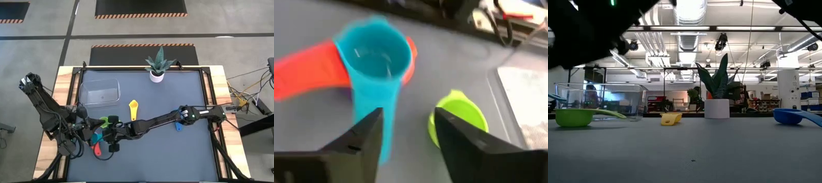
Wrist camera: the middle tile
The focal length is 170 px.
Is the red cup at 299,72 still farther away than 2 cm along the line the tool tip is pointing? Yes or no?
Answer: Yes.
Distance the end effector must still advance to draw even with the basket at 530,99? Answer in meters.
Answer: Along where the gripper points, the separation between its tips and the basket at 530,99 is 0.153 m.
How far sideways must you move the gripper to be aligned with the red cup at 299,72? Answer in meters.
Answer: Relative to the jaws, the side-to-side position of the red cup at 299,72 is 0.094 m to the left.
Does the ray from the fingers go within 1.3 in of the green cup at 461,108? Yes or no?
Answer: No.
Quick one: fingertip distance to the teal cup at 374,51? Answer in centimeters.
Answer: The separation between the fingertips and the teal cup at 374,51 measures 10.6 cm.
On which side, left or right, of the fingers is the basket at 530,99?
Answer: In this image, the basket at 530,99 sits on the gripper's right.
